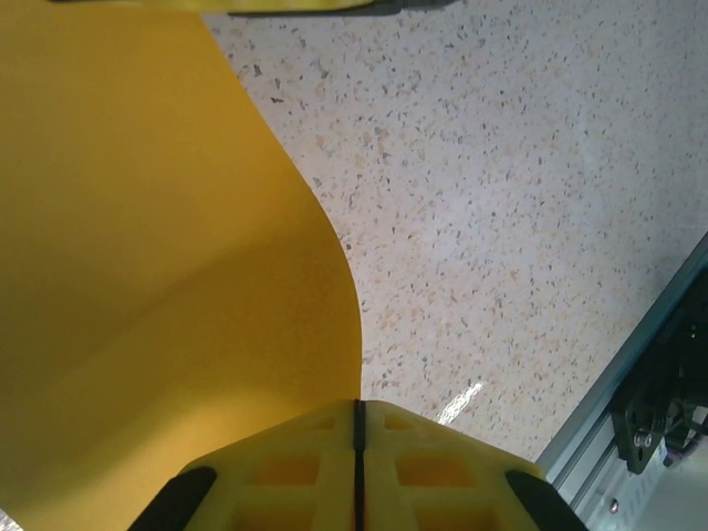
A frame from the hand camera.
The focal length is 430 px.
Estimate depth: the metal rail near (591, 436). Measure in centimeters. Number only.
28.3
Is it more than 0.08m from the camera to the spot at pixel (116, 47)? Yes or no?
Yes.
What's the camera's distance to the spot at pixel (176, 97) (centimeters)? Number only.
11.9
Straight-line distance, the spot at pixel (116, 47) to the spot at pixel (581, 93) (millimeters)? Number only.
235
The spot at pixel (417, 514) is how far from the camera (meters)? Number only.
0.055
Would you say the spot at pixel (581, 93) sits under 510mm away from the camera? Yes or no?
Yes.
